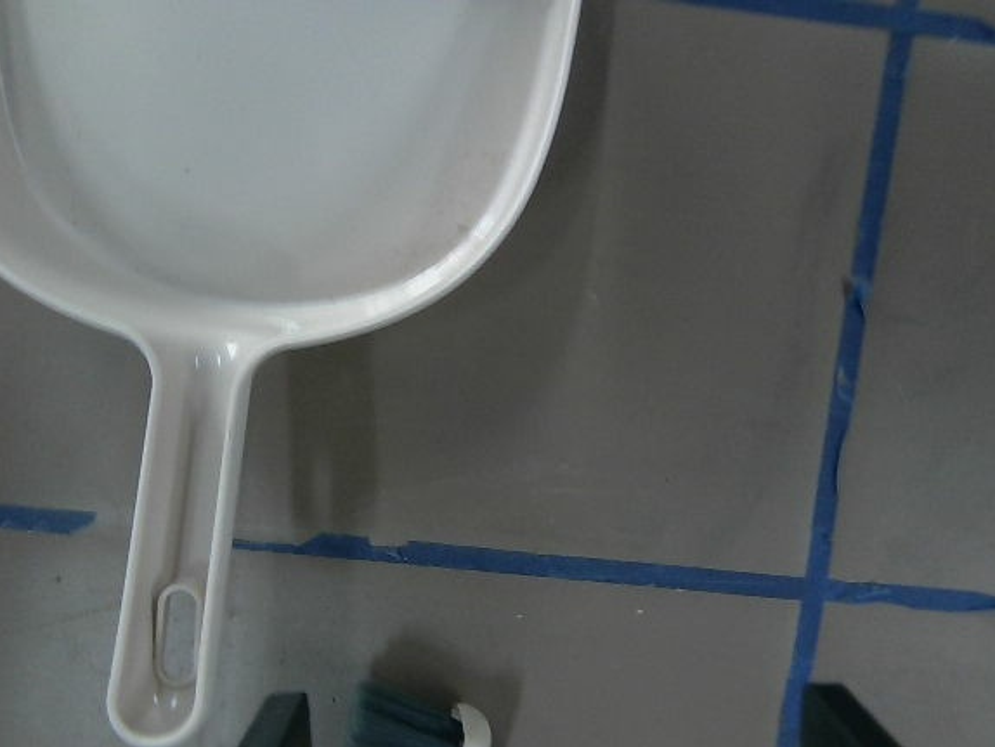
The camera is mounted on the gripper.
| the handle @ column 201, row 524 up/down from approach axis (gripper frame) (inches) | 0.3 up |
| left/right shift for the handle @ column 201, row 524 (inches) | 4.3 to the left |
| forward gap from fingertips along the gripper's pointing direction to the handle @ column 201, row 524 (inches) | 4.4 |
